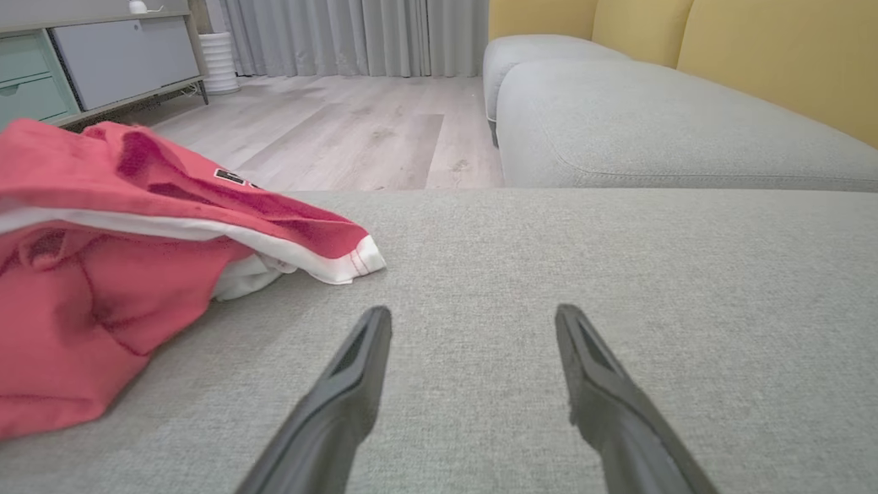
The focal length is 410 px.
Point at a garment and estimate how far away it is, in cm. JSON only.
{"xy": [82, 258], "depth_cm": 18.0}
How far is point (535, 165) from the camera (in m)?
0.714
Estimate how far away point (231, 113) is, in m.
2.258
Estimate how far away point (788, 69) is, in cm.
90.3
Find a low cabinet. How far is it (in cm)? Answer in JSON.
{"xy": [58, 64], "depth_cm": 150.7}
